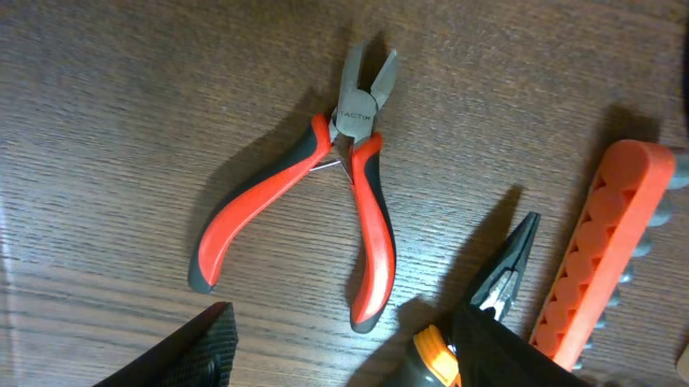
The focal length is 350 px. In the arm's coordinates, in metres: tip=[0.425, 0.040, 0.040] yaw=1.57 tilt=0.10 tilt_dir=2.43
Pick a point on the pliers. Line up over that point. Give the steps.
Pliers: at (360, 103)
Where the gripper would land: (333, 236)
Error right in the picture ≈ 0.009 m
Error up in the picture ≈ 0.053 m
Picture right, in the arm's axes = (cos(yaw), sin(yaw)) = (cos(1.57), sin(1.57)) = (0.001, 1.000)
Picture up, in the arm's axes = (-sin(yaw), cos(yaw)) = (-1.000, 0.001)
Move = error right × picture right + error up × picture up = 0.009 × (0.001, 1.000) + 0.053 × (-1.000, 0.001) = (-0.053, 0.009) m
Target = tip + move = (0.425, 0.040) + (-0.053, 0.009) = (0.372, 0.049) m
Distance to move = √((-0.053)² + 0.009²) = 0.054 m
Lined up before the move (within 0.02 m)? 0.054 ≥ 0.02, so no
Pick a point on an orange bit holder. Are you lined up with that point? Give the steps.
Orange bit holder: at (635, 172)
Where the gripper would land: (333, 236)
Error right in the picture ≈ 0.105 m
Error up in the picture ≈ 0.030 m
Picture right, in the arm's axes = (cos(yaw), sin(yaw)) = (cos(1.57), sin(1.57)) = (0.001, 1.000)
Picture up, in the arm's axes = (-sin(yaw), cos(yaw)) = (-1.000, 0.001)
Move = error right × picture right + error up × picture up = 0.105 × (0.001, 1.000) + 0.030 × (-1.000, 0.001) = (-0.030, 0.105) m
Target = tip + move = (0.425, 0.040) + (-0.030, 0.105) = (0.395, 0.145) m
Distance to move = √((-0.030)² + 0.105²) = 0.109 m
Lined up (within 0.02 m)? 0.109 ≥ 0.02, so no
